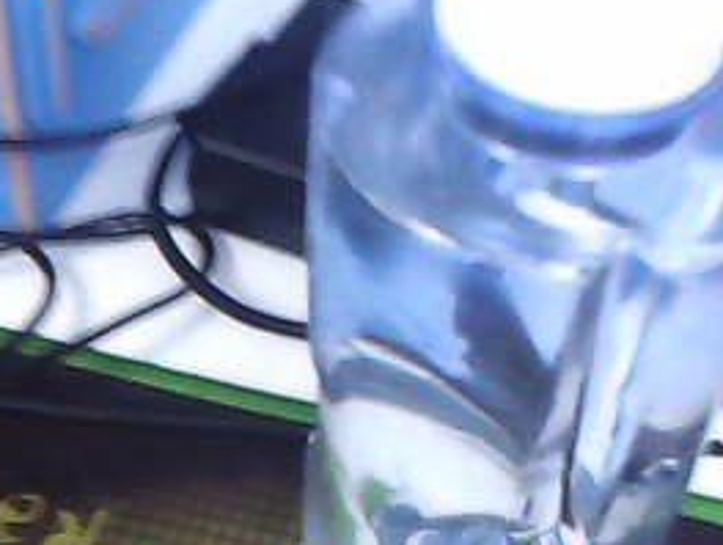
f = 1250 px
What distance is pixel (375, 232) from the camera at? I need it in centimetres.
13.6cm
So how far is pixel (589, 359) from pixel (232, 461)? I need it in centimetres.
16.3cm
What's the distance from my viewpoint to pixel (614, 345)? I need it in centimetres.
13.5cm
